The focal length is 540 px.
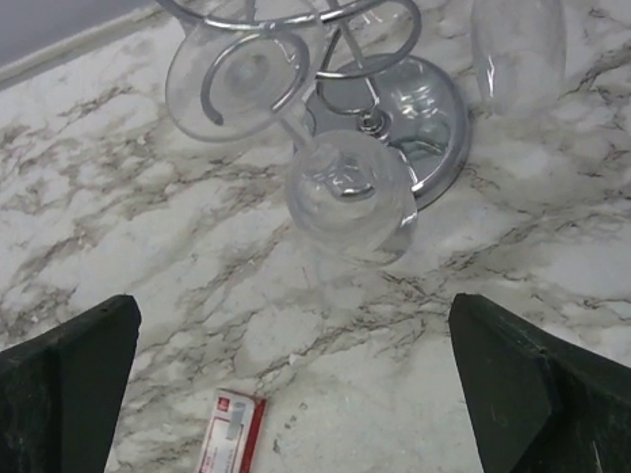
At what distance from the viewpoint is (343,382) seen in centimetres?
39.6

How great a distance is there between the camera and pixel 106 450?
12.5 centimetres

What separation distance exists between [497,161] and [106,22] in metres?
0.485

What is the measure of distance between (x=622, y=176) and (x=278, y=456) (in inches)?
12.60

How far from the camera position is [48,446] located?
0.320 feet

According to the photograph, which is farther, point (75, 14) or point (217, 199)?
point (75, 14)

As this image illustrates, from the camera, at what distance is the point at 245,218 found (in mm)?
470

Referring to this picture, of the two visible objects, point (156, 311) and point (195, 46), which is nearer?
point (195, 46)

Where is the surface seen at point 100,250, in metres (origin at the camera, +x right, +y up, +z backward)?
(-0.209, -0.013, -0.518)

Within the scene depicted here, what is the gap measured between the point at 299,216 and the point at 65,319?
328mm

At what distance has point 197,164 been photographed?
50.8cm

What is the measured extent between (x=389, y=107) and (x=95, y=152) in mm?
323

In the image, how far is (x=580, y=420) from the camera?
0.079m

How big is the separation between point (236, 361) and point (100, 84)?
14.15 inches

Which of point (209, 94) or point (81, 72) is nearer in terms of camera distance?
point (209, 94)

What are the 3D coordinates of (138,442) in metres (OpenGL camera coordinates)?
(-0.147, -0.171, -0.440)

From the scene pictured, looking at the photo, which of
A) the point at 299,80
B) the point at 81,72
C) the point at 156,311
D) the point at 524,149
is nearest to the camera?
the point at 299,80

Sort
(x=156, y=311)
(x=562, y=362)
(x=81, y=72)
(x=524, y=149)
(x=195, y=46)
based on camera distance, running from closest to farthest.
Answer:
1. (x=562, y=362)
2. (x=195, y=46)
3. (x=524, y=149)
4. (x=156, y=311)
5. (x=81, y=72)

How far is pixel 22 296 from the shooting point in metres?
0.537

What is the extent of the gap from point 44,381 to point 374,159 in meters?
0.216

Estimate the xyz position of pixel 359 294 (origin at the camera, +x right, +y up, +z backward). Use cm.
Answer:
(3.4, -4.5, -41.3)

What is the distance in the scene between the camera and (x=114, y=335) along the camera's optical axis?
5.16 inches

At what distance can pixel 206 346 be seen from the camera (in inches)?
17.53
